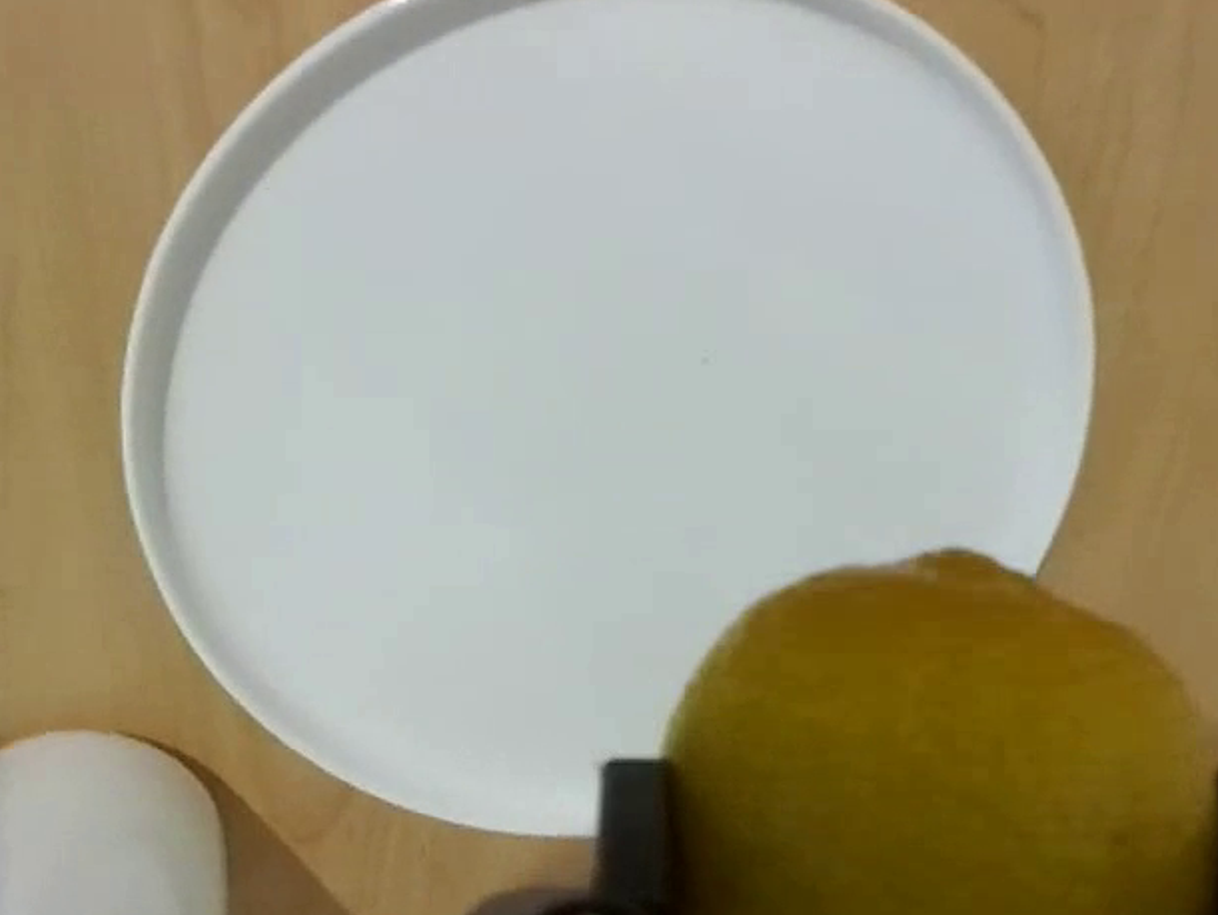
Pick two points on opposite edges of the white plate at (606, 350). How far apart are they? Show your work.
Real span ~ 25.2 cm
Edge pixels: (168, 604), (1008, 107)
Apparent span = sqrt((1008 - 168)**2 + (604 - 107)**2) = 976 px
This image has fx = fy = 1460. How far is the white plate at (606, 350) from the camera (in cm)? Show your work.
Depth = focal length * real span / apparent span = 1460 * 25.2 / 976 = 37.7 cm
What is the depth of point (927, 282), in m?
0.391
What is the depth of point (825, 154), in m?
0.368
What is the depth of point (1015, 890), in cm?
14.3
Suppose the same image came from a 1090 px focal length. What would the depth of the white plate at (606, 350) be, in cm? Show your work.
Depth = focal length * real span / apparent span = 1090 * 25.2 / 976 = 28.1 cm
